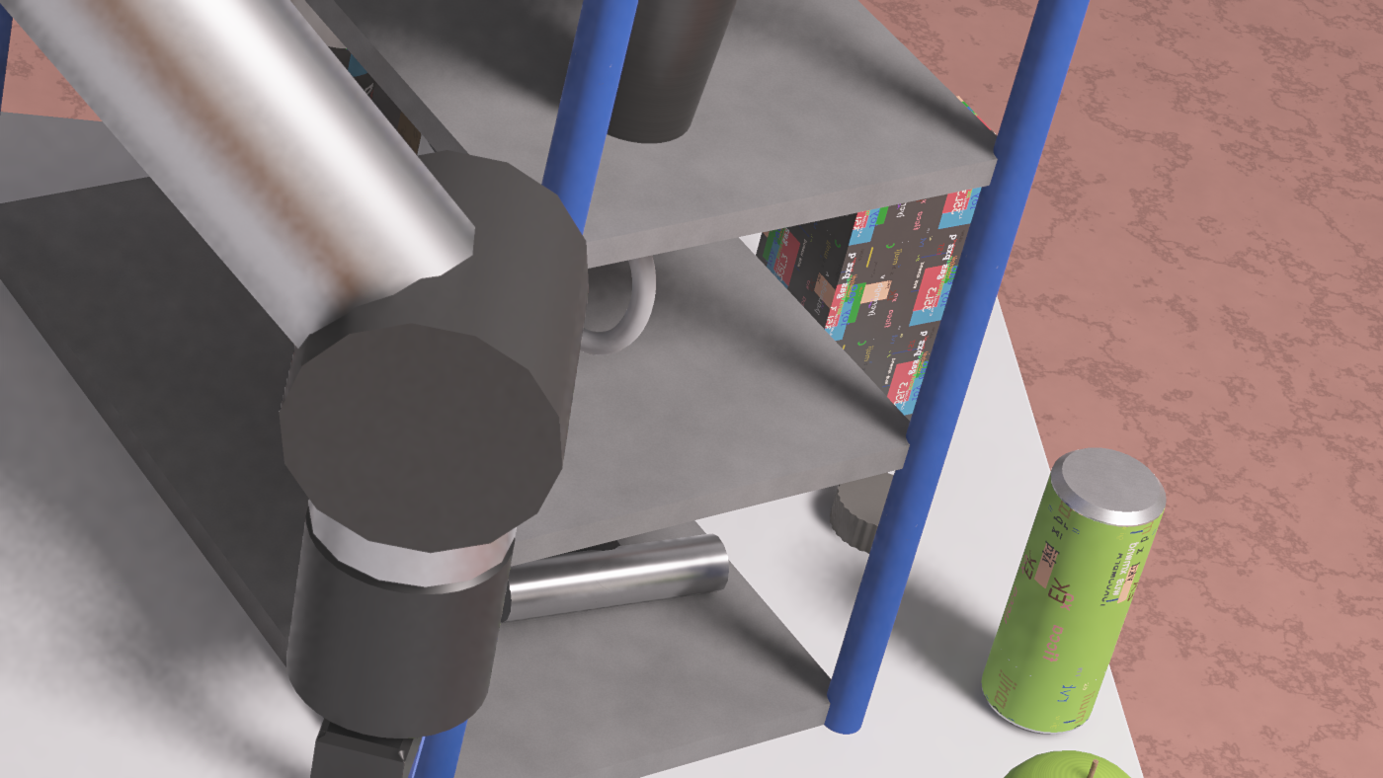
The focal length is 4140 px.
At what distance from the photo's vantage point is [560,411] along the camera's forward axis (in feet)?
4.198

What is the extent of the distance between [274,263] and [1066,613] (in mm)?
674

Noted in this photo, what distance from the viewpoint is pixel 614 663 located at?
1861mm

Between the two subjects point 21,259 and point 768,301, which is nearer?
point 768,301

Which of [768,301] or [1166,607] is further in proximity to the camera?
[1166,607]

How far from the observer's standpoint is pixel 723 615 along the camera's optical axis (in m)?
1.904

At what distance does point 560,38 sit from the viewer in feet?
5.559

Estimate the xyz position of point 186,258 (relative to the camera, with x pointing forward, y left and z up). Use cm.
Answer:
(203.4, 24.8, 6.4)

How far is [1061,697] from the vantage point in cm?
188.6

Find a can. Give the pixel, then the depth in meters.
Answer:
(1073,589), 1.849 meters

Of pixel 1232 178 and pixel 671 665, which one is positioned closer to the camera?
pixel 671 665

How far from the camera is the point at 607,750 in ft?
5.952

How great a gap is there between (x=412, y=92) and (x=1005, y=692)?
44.1cm

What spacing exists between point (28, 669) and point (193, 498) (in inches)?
5.22

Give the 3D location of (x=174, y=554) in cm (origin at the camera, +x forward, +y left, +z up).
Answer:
(187.8, 23.4, -7.5)

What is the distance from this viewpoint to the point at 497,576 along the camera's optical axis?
1356mm

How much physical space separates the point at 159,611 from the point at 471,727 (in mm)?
154

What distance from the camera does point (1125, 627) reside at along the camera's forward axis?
3.484 metres
